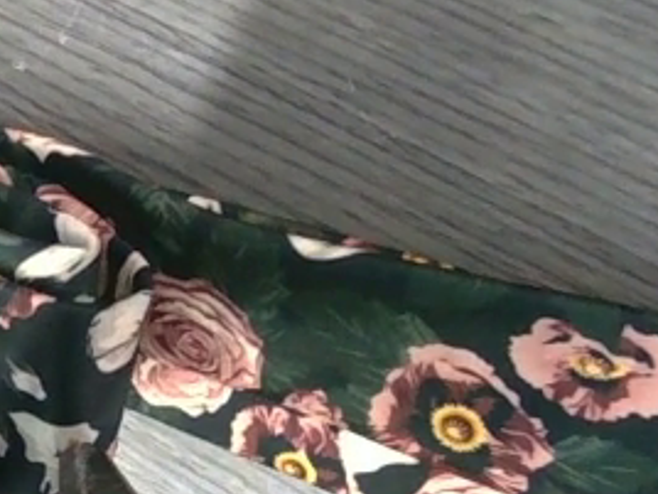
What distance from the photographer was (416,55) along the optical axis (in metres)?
0.142

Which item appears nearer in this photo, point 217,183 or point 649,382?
point 649,382

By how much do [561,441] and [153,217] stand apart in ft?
0.197

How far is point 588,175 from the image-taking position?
14.2 cm

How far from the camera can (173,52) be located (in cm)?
15.2

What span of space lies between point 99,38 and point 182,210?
0.029 meters

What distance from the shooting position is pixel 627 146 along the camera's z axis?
13.9 cm

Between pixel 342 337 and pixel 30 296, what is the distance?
0.043 meters

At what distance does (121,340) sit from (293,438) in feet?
0.119

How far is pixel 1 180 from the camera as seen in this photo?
0.151m

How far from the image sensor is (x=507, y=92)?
141 millimetres

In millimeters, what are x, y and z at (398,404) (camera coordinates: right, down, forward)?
(9, 21, 149)

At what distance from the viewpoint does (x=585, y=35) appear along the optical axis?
135 millimetres

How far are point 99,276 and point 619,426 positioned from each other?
66 mm

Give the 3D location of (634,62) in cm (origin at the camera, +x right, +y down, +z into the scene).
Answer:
(3.3, -2.0, 13.5)

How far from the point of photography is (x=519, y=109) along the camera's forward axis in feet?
0.462

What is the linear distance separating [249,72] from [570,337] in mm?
54

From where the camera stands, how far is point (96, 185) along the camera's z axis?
0.499 feet

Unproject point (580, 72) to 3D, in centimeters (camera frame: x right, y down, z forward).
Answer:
(2.8, -2.0, 13.7)

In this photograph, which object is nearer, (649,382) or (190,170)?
(649,382)
